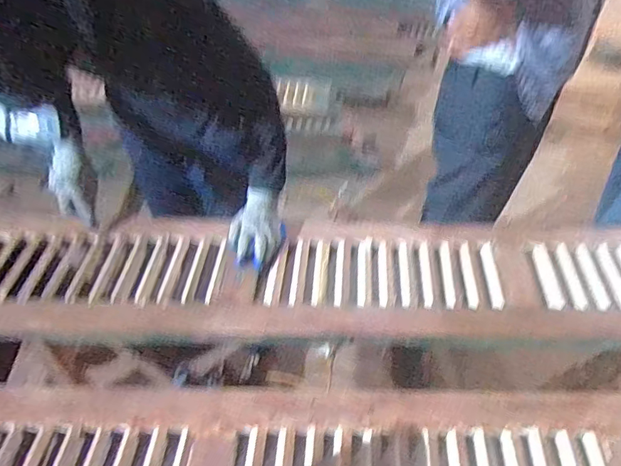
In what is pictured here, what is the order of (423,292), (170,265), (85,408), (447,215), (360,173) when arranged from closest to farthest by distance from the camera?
(85,408) → (423,292) → (170,265) → (447,215) → (360,173)

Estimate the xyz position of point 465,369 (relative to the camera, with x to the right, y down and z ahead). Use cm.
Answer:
(25.7, 22.5, 73.1)

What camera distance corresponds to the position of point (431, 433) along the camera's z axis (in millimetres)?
625

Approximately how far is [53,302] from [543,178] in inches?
81.42

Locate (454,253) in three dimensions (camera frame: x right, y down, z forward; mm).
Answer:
(282, 42, 888)

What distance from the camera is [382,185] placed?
7.200 feet

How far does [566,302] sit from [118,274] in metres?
0.816

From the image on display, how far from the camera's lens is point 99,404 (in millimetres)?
701

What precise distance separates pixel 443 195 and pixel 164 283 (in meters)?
0.645

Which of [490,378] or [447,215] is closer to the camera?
[490,378]

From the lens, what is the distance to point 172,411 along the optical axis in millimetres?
686

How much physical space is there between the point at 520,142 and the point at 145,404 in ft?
2.906

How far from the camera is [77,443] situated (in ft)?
2.175

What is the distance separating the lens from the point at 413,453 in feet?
2.004

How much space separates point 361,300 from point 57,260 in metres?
0.566

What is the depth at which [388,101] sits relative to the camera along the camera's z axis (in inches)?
103.75

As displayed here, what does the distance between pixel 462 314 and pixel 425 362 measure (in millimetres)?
114

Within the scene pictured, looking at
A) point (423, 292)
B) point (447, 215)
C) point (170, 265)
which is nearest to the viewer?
point (423, 292)

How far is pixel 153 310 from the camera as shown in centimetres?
83.8

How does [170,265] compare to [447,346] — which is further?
[170,265]

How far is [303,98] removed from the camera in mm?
2163

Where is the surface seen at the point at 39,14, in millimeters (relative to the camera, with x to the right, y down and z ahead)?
(-384, -310, 770)

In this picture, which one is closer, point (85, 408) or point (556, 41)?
point (85, 408)
